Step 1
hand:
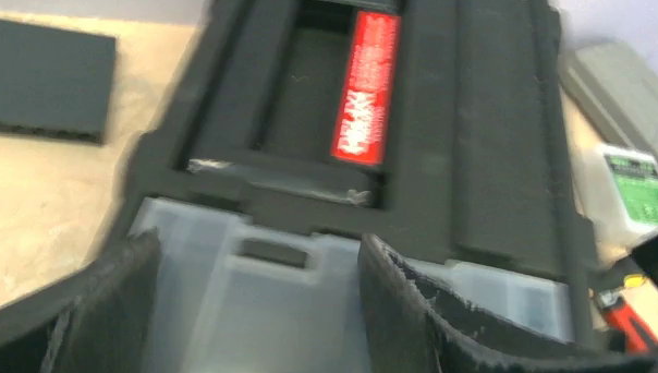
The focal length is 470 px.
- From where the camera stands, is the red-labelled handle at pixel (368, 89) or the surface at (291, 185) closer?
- The surface at (291, 185) is closer to the camera.
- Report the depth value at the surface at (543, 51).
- Somewhere near 209 mm.
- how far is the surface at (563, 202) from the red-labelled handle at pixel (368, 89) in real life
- I get 84 mm.
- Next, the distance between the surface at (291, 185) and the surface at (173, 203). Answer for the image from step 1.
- The distance is about 41 mm.
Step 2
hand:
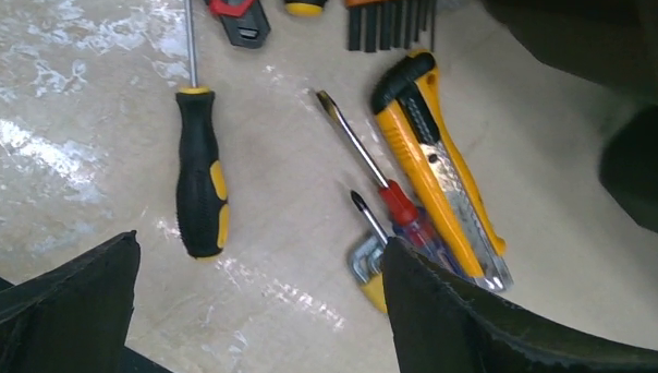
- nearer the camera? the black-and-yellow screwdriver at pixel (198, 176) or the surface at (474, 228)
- Should be the black-and-yellow screwdriver at pixel (198, 176).
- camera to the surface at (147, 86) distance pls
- I'd estimate 218 mm.
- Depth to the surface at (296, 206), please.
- The camera is 251 mm from the surface at (296, 206).
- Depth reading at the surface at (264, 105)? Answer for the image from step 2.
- I'd say 233 mm.
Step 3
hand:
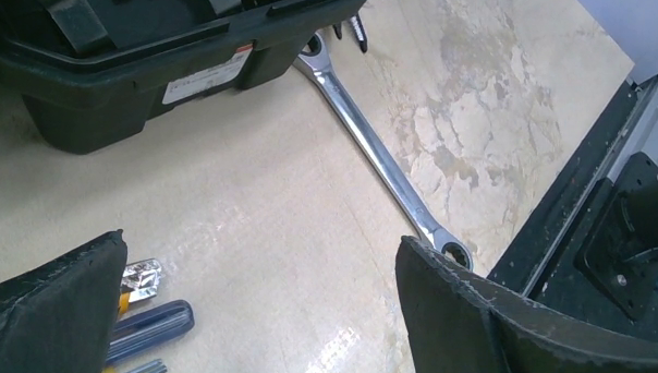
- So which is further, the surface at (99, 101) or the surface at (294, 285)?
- The surface at (294, 285) is more distant.
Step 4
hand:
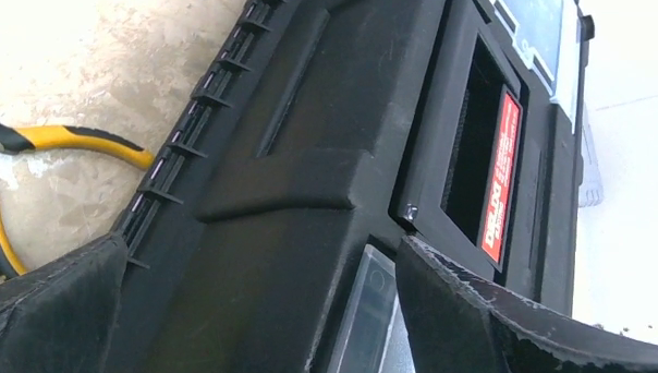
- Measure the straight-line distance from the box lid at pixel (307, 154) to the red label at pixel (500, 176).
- Close to 99 mm.
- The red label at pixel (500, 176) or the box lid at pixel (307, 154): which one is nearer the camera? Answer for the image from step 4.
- Going with the box lid.
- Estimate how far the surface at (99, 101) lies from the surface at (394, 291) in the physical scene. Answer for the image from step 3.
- About 225 mm.
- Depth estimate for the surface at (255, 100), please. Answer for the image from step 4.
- Roughly 200 mm from the viewpoint.
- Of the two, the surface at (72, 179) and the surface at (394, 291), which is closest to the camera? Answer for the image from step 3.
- It's the surface at (72, 179).
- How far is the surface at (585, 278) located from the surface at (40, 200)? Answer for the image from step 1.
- Around 340 mm.
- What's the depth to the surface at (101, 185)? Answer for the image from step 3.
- It's about 258 mm away.
